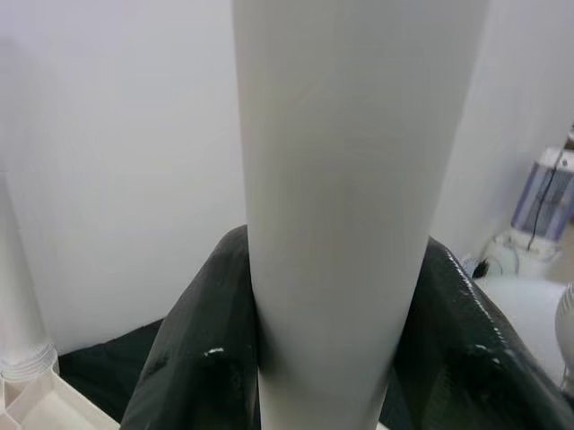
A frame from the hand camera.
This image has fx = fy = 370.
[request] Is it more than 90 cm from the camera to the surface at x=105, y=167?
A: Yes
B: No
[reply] B
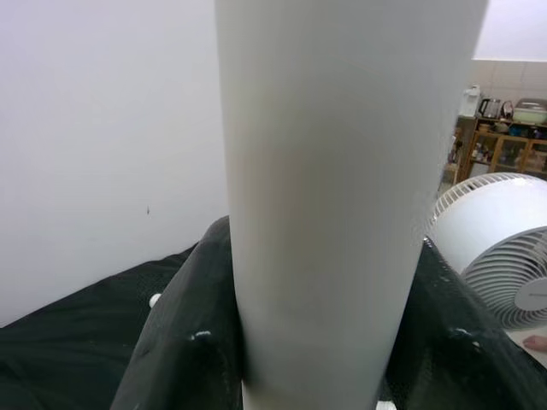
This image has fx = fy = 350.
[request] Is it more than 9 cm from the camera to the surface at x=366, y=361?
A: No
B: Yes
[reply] A
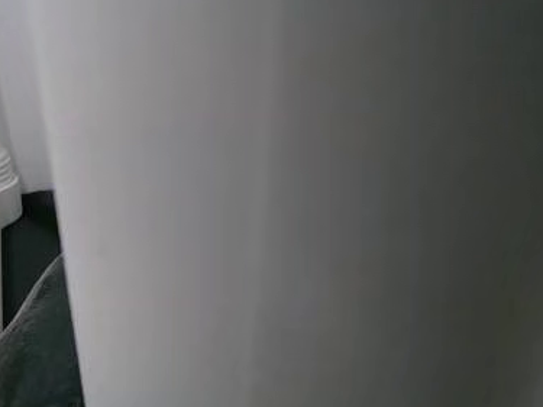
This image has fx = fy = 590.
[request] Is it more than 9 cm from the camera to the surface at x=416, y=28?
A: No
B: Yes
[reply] A
